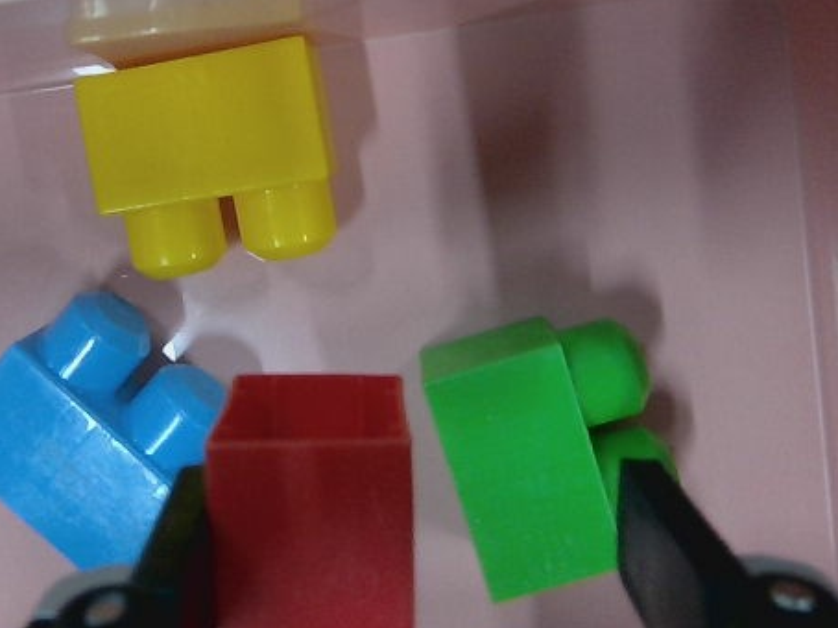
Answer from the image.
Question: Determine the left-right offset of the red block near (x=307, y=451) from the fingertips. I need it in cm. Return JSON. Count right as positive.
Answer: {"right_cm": -2.0}

